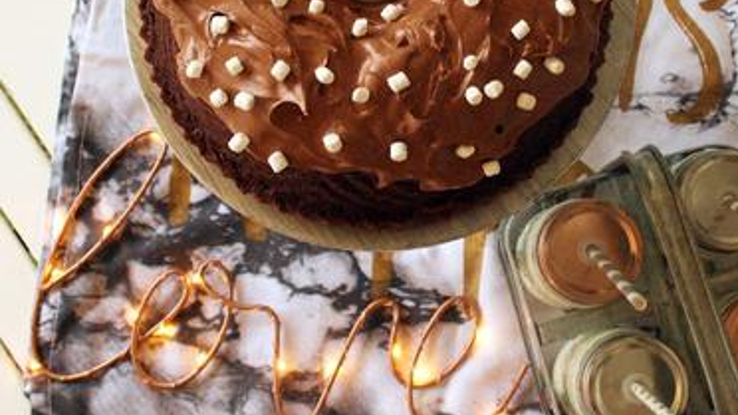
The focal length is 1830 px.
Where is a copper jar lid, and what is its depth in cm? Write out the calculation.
Pixel: (574, 243)
Edges: (560, 292), (617, 207)
Span in pixels = √((617 - 560)² + (292 - 207)²) = 102 px
Real span ≈ 6.2 cm
Distance = focal length · real span / span in pixels = 1830 · 6.2 / 102 = 111.2 cm
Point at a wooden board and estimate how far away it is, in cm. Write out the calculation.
Pixel: (441, 221)
Edges: (167, 138), (627, 58)
Span in pixels = √((627 - 167)² + (138 - 58)²) = 467 px
Real span ≈ 26.9 cm
Distance = focal length · real span / span in pixels = 1830 · 26.9 / 467 = 105.4 cm
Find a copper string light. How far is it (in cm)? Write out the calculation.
Pixel: (229, 304)
Edges: (46, 261), (510, 400)
Span in pixels = √((510 - 46)² + (400 - 261)²) = 484 px
Real span ≈ 31.1 cm
Distance = focal length · real span / span in pixels = 1830 · 31.1 / 484 = 117.6 cm
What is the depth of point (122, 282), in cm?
118.2
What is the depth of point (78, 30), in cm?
121.1
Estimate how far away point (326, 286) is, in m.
1.18
